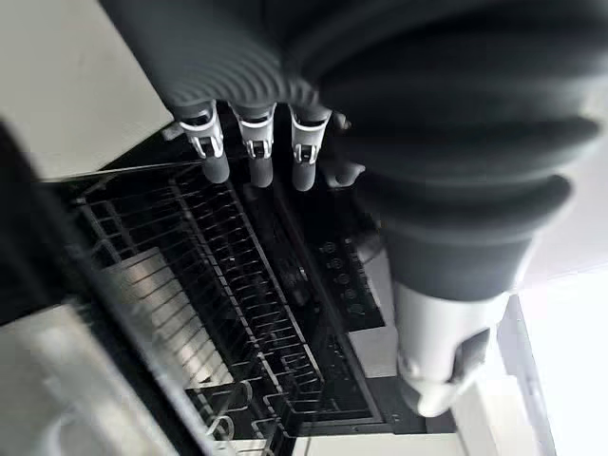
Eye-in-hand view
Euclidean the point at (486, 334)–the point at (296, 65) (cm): 7
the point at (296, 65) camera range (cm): 6
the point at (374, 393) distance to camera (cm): 45
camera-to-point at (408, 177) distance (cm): 6
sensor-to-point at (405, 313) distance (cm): 7
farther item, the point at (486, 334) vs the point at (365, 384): point at (365, 384)
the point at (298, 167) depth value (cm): 18
